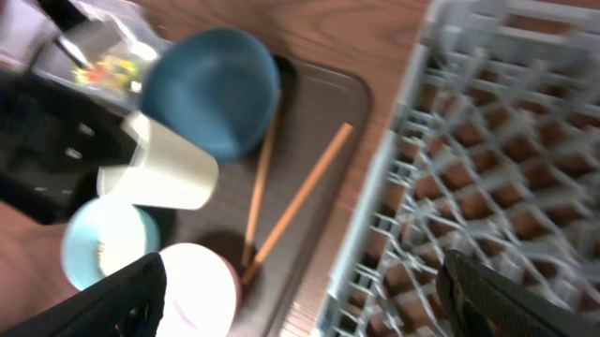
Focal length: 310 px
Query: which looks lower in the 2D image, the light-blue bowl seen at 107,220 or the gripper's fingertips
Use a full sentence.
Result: The gripper's fingertips are lower in the 2D image.
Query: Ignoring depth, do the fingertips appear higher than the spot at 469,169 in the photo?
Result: No.
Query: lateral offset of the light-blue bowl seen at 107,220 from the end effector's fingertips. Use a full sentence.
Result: Lining my fingers up with the light-blue bowl seen at 107,220 takes a sideways move of 10 inches left.
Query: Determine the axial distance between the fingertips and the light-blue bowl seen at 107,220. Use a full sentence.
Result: The gripper's remaining advance to be level with the light-blue bowl seen at 107,220 is 11 inches.
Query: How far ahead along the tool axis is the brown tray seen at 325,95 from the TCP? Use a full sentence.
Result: Projected onto the approach axis, the distance from the fingertips to the brown tray comes to 14 inches.
